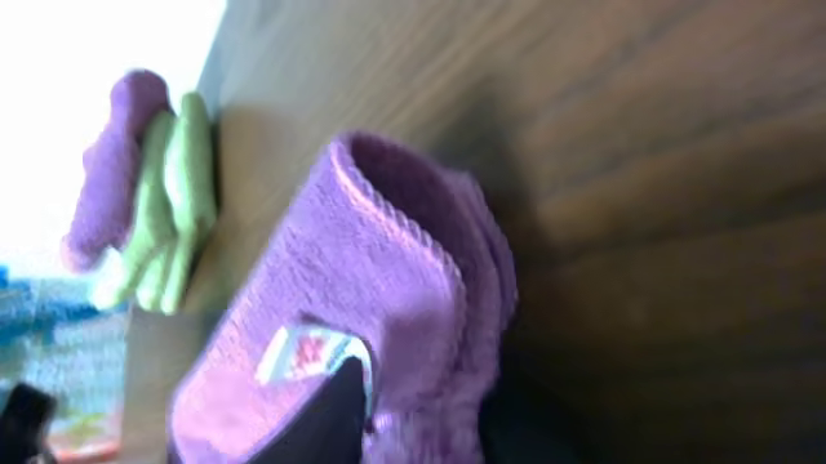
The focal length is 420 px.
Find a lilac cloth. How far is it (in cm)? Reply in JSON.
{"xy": [101, 221], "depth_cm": 29.2}
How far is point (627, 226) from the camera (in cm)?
7.3
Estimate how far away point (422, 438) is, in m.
0.08
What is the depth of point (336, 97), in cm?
16.8
